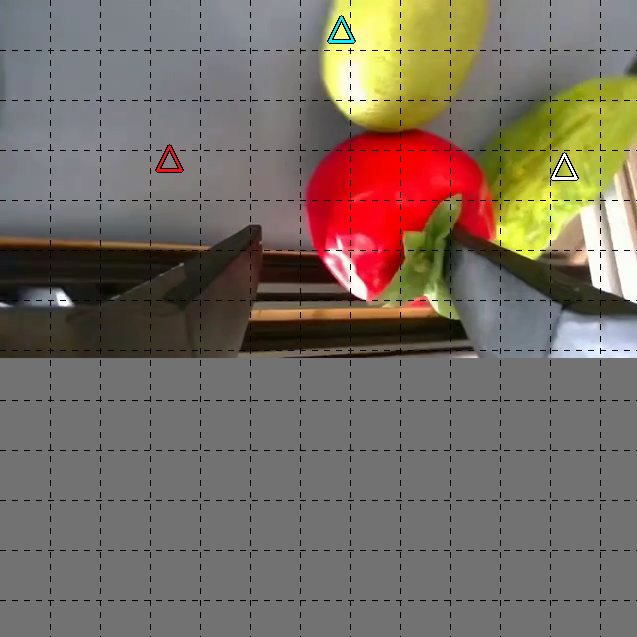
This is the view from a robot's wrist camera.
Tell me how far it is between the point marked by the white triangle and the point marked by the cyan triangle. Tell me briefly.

Close to 10.7 cm.

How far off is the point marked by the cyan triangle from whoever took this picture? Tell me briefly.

It's roughly 9.6 cm from the lens.

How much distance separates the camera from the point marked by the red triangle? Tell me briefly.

Close to 13.0 cm.

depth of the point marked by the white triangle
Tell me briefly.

It's about 13.0 cm away.

